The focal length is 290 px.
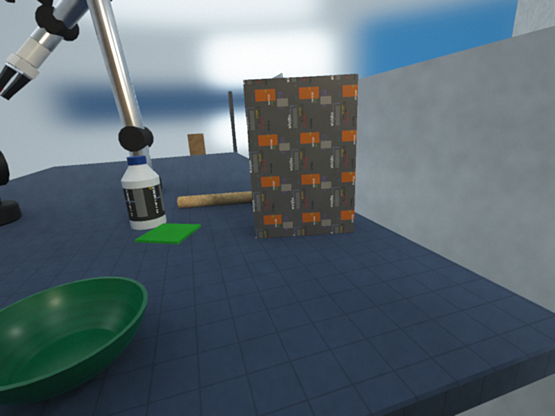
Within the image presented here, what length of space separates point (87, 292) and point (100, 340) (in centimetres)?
4.9

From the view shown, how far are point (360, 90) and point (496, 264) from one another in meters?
0.608

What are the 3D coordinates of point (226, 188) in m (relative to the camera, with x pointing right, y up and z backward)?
(-0.137, 0.051, -0.766)

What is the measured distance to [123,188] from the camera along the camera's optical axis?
0.478 meters

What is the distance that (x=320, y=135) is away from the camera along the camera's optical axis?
38.7cm

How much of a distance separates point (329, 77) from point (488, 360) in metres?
0.330

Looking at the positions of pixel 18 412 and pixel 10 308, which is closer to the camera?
pixel 18 412

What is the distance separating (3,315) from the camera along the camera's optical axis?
0.220 metres

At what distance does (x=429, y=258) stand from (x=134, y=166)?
1.508 feet

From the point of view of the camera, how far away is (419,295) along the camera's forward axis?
27.3 centimetres

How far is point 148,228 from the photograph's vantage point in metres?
0.493

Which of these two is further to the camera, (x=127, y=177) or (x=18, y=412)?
(x=127, y=177)

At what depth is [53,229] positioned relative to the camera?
51.9 cm

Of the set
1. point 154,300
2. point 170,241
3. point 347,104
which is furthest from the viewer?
point 170,241

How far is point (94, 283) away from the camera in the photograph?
0.849ft

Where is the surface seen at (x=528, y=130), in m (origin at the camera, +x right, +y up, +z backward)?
(0.413, 0.128, -0.469)

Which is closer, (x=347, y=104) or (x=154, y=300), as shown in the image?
(x=154, y=300)

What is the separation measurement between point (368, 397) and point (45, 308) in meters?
0.262

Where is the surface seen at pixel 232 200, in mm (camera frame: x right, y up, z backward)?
(-95, 15, -600)

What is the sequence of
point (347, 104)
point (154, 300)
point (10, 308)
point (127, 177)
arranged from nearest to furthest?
point (10, 308) → point (154, 300) → point (347, 104) → point (127, 177)

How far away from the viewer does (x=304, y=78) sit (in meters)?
0.365

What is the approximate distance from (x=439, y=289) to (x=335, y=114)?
0.242 meters

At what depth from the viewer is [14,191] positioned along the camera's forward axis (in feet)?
2.902
